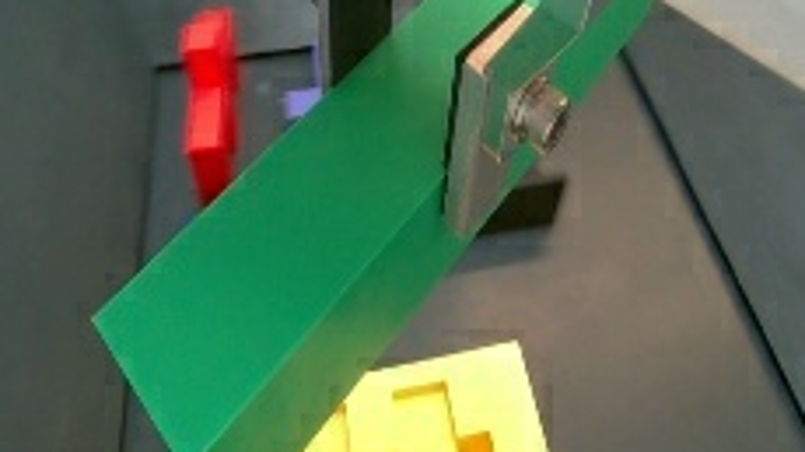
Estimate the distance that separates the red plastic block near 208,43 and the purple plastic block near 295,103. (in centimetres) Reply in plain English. I get 10.0 cm.
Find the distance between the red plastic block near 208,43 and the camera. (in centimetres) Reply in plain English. The depth is 49.5 cm.
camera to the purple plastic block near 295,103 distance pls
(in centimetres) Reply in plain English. The depth is 56.1 cm.
